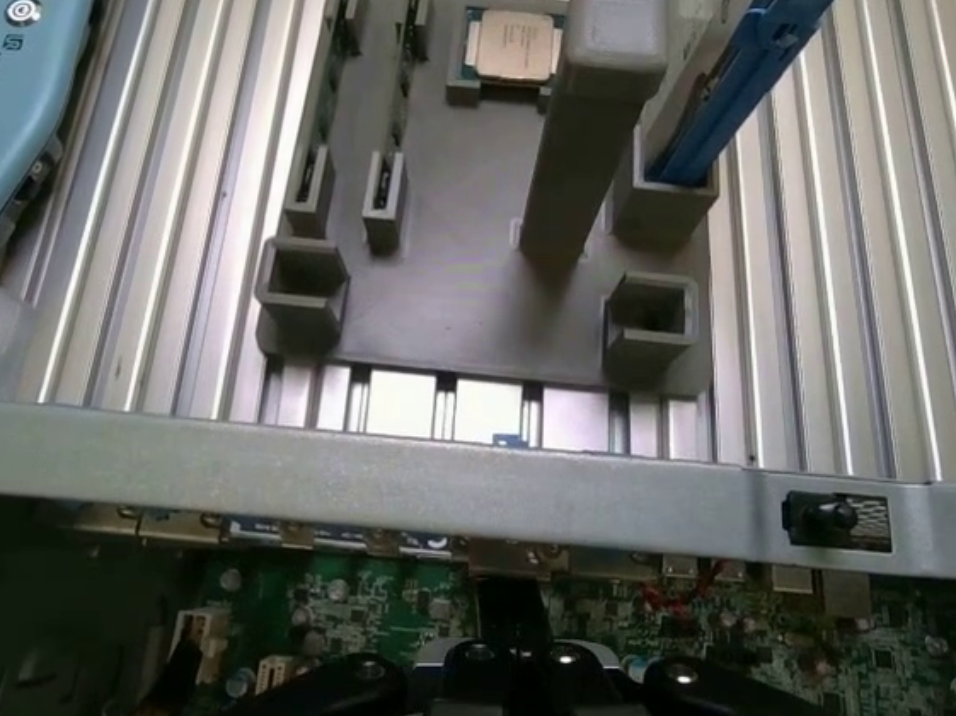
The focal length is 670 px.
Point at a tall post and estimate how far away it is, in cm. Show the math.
Pixel: (592, 115)
Endpoints: (544, 121), (629, 139)
Size in pixels = √((629 − 544)² + (139 − 121)²) = 87 px
Real size ≈ 2.9 cm
Depth = focal length × real size ÷ size in pixels = 670 × 2.9 ÷ 87 = 22.3 cm
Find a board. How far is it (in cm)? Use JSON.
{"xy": [336, 600], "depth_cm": 25.6}
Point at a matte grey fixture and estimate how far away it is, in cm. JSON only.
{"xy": [457, 253], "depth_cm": 32.2}
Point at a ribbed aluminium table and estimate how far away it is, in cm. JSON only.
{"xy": [864, 266], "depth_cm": 33.3}
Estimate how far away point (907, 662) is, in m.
0.251
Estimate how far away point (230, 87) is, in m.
0.360
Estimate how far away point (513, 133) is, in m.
0.344
